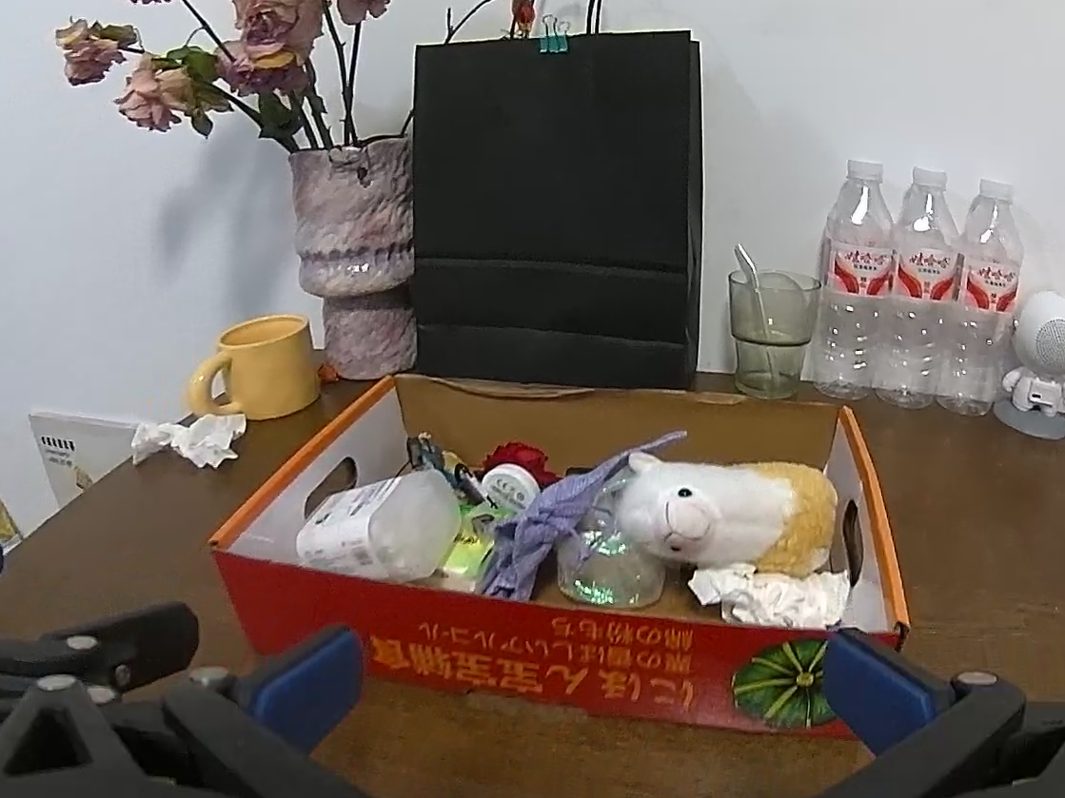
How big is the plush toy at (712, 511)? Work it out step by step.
Actual size ~ 11.5 cm
Edges: (617, 503), (833, 523)
Apparent size = sqrt((833 - 617)**2 + (523 - 503)**2) = 217 px
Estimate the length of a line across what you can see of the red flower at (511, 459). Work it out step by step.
Actual size ~ 4.1 cm
Edges: (490, 454), (551, 470)
Apparent size = sqrt((551 - 490)**2 + (470 - 454)**2) = 63 px
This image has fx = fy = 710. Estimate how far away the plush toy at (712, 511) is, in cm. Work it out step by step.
Depth = focal length * actual size / apparent size = 710 * 11.5 / 217 = 37.6 cm
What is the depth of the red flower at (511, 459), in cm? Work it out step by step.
Depth = focal length * actual size / apparent size = 710 * 4.1 / 63 = 46.2 cm
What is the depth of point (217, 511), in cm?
48.2
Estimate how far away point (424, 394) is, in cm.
51.4
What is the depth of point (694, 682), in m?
0.29
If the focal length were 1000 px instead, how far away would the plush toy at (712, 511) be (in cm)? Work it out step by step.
Depth = focal length * actual size / apparent size = 1000 * 11.5 / 217 = 53.0 cm
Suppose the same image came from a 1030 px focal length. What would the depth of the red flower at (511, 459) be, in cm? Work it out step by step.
Depth = focal length * actual size / apparent size = 1030 * 4.1 / 63 = 67.0 cm
